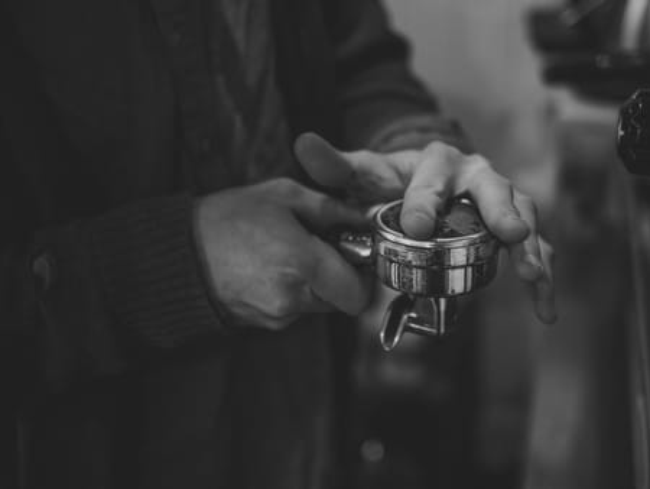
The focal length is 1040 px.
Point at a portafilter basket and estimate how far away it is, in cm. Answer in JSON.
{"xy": [425, 266], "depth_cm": 56.7}
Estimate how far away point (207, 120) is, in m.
0.707
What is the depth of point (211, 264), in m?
0.648
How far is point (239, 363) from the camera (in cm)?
76.3
